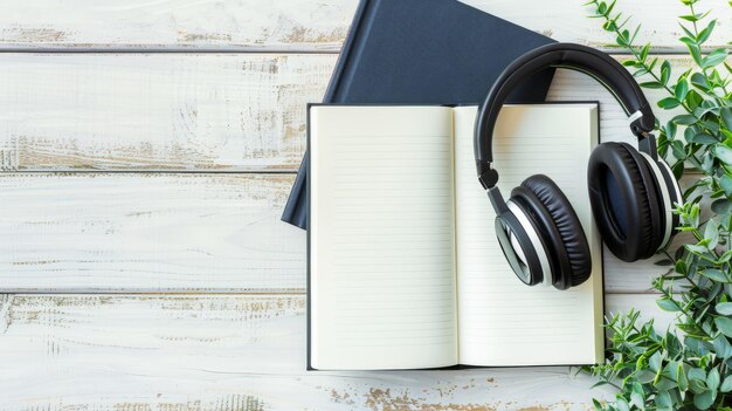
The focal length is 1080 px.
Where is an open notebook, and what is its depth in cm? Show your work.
Pixel: (440, 239)
Edge pixels: (311, 201), (601, 288)
Apparent size = sqrt((601 - 311)^2 + (288 - 201)^2) = 303 px
Actual size: about 24.4 cm
Distance = focal length * actual size / apparent size = 1080 * 24.4 / 303 = 87.0 cm
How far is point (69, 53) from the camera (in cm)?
90.8
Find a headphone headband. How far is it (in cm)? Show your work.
Pixel: (558, 60)
Edge pixels: (476, 121), (628, 74)
Apparent size = sqrt((628 - 476)^2 + (121 - 74)^2) = 159 px
Actual size: about 12.4 cm
Distance = focal length * actual size / apparent size = 1080 * 12.4 / 159 = 84.2 cm
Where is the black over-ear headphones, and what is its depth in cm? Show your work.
Pixel: (609, 182)
Edge pixels: (570, 43), (584, 280)
Apparent size = sqrt((584 - 570)^2 + (280 - 43)^2) = 237 px
Actual size: about 18.2 cm
Distance = focal length * actual size / apparent size = 1080 * 18.2 / 237 = 82.9 cm
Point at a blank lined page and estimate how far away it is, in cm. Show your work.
Pixel: (382, 237)
Edge pixels: (380, 108), (385, 368)
Apparent size = sqrt((385 - 380)^2 + (368 - 108)^2) = 260 px
Actual size: about 20.9 cm
Distance = focal length * actual size / apparent size = 1080 * 20.9 / 260 = 86.8 cm
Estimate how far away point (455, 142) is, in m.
0.877
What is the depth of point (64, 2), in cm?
90.9
